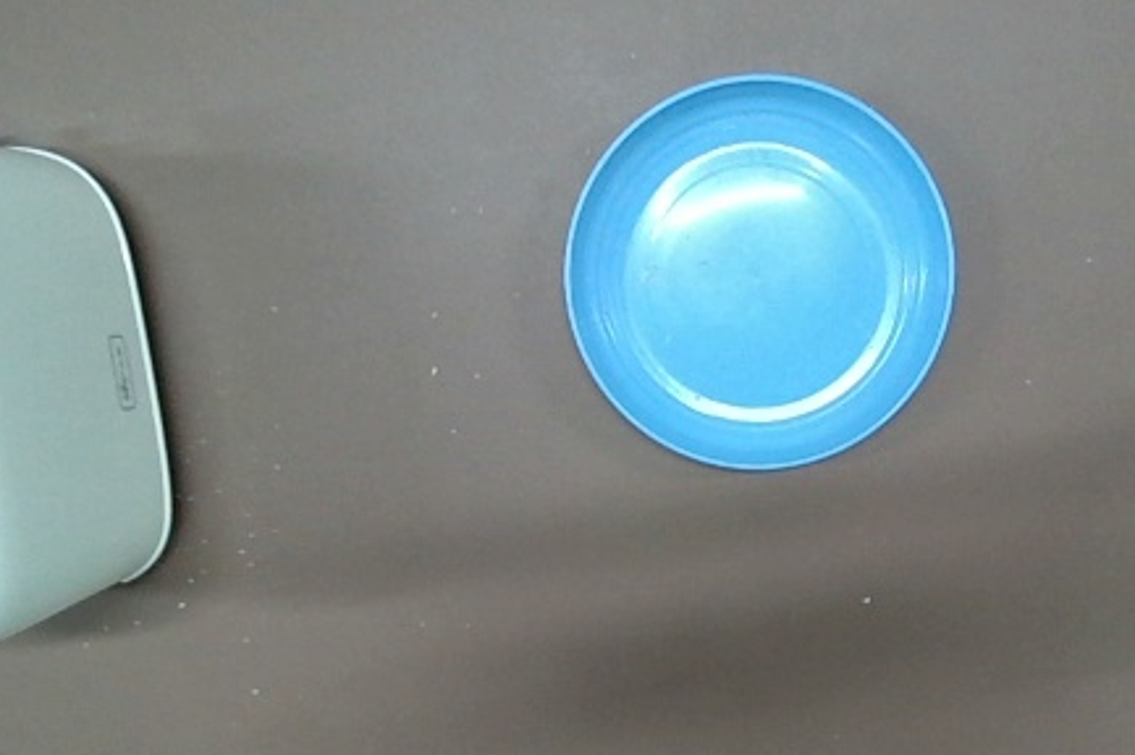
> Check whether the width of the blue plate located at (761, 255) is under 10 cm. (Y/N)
N
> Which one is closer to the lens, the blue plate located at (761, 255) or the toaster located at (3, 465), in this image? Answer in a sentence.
Between the toaster located at (3, 465) and the blue plate located at (761, 255), the nearer to the camera turns out to be the toaster.
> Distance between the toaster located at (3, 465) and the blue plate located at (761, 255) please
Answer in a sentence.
The vector from the toaster located at (3, 465) to the blue plate located at (761, 255) has a length of 35.8 cm.
